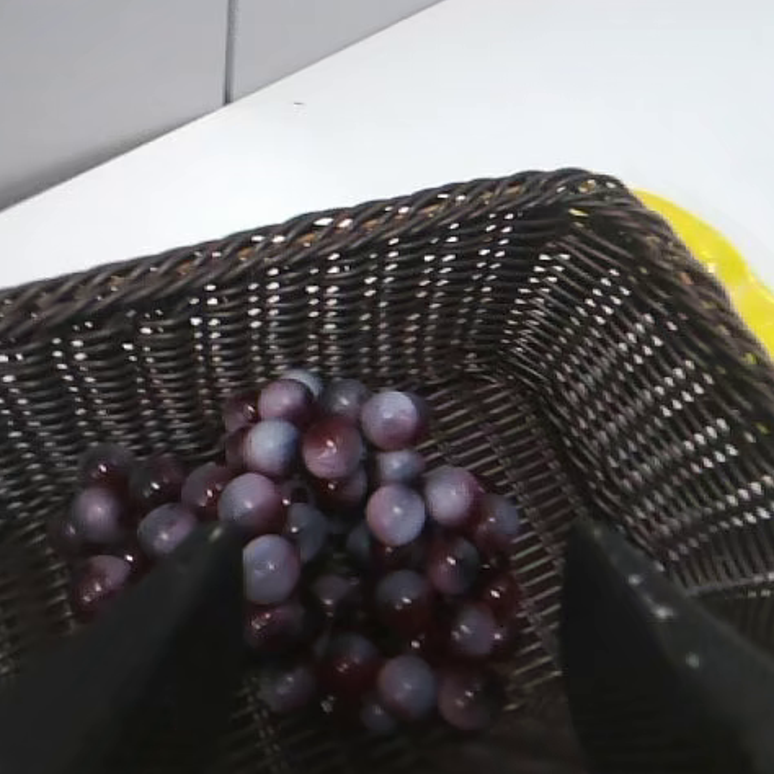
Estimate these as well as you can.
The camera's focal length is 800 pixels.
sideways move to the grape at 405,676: Right: 0.3 cm
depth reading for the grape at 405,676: 29.4 cm
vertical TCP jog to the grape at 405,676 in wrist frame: Down: 13.6 cm
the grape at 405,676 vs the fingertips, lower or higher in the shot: Lower
